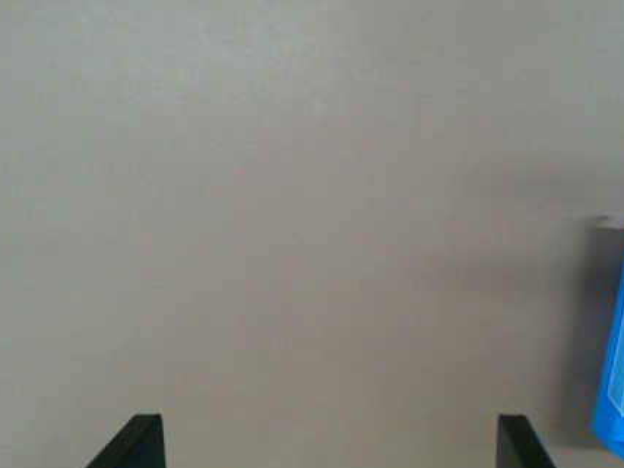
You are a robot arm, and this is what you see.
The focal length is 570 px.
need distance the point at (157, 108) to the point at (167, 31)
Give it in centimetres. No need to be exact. 8 centimetres
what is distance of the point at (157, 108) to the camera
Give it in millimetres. 627 millimetres
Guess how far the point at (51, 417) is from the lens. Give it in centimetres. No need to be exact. 74 centimetres
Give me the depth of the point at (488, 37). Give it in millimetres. 557 millimetres
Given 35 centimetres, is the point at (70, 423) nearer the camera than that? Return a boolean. False
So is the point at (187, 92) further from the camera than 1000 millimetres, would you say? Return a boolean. False
